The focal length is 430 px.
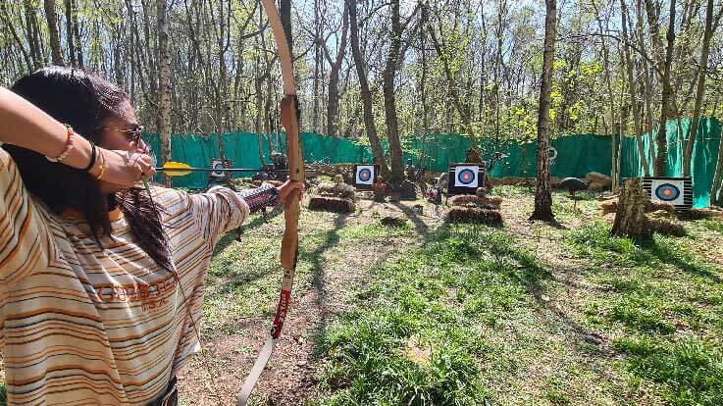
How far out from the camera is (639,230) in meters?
5.68

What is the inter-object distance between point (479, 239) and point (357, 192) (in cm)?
747

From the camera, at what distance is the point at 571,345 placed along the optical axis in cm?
305

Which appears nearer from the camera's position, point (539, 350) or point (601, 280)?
point (539, 350)

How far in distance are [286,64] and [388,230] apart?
17.6 ft

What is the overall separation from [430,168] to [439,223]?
1199cm

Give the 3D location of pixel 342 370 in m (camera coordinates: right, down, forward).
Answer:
(-0.11, 1.02, 2.63)

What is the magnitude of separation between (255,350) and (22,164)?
2536 mm

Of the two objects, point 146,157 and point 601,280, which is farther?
point 601,280

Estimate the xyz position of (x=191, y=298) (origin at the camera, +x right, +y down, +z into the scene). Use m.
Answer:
(-0.52, 0.29, 1.32)

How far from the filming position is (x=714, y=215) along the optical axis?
7.54 m

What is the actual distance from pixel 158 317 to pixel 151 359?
98mm

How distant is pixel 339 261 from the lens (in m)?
5.28

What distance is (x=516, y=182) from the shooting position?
16297 mm

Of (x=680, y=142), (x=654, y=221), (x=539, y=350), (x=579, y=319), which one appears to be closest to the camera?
(x=539, y=350)

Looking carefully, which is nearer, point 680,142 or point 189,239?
point 189,239

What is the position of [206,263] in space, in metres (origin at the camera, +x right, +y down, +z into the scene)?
(-0.49, 0.19, 1.37)

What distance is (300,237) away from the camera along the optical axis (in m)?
6.61

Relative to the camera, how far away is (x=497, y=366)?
2.70 metres

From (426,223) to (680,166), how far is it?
23.3ft

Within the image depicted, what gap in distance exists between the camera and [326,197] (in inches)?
374

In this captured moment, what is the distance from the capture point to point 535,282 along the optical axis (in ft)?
14.2

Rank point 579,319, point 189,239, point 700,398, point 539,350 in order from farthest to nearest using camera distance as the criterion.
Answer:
point 579,319 > point 539,350 > point 700,398 > point 189,239
